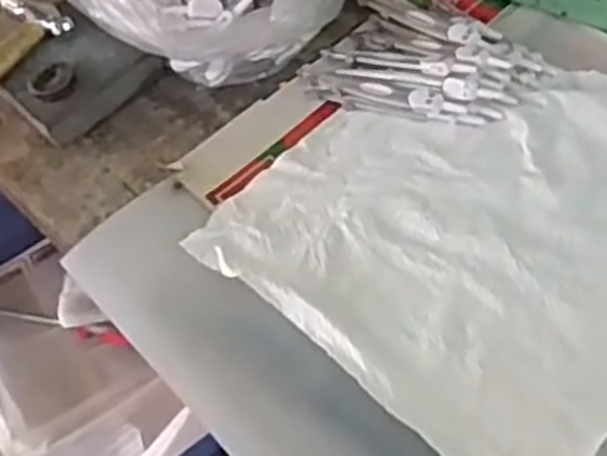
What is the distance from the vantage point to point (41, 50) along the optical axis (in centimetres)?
65.1

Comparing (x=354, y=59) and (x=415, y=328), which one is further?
(x=354, y=59)

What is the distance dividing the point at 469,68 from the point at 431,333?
0.191 meters

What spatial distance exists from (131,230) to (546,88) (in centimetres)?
29.7

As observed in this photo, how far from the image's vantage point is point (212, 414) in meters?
0.526

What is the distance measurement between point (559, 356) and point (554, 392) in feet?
0.070

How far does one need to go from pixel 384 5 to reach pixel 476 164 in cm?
15.8

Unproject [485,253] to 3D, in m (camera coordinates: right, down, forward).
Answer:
(0.114, 0.016, 0.545)

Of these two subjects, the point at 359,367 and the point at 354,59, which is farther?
the point at 354,59

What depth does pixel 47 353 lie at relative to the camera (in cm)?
71.7

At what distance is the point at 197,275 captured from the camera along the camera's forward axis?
0.560m

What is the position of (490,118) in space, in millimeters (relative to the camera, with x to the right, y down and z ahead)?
(129, -75, 595)

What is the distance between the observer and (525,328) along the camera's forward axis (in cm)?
51.8

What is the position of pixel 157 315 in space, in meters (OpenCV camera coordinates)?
(-0.086, 0.051, 0.553)

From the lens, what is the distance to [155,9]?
62.5 centimetres

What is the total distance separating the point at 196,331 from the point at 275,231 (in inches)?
3.12

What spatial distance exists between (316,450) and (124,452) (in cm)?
21.7

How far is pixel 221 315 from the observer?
54.6cm

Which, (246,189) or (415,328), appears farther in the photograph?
(246,189)

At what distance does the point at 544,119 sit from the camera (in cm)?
58.9

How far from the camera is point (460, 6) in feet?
2.158
